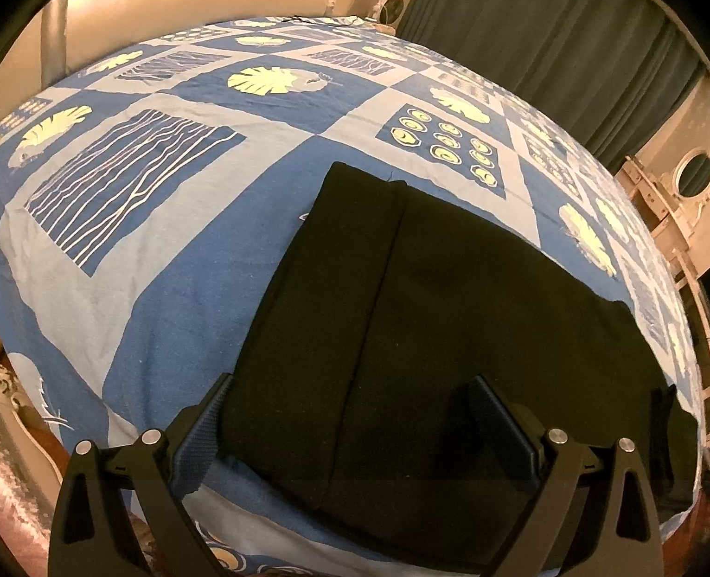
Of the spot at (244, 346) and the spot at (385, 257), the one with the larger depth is the spot at (385, 257).
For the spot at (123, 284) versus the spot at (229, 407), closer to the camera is the spot at (229, 407).
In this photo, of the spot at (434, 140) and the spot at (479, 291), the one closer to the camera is the spot at (479, 291).
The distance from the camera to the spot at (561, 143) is 27.7 inches.
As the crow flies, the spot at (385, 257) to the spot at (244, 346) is 2.8 inches.
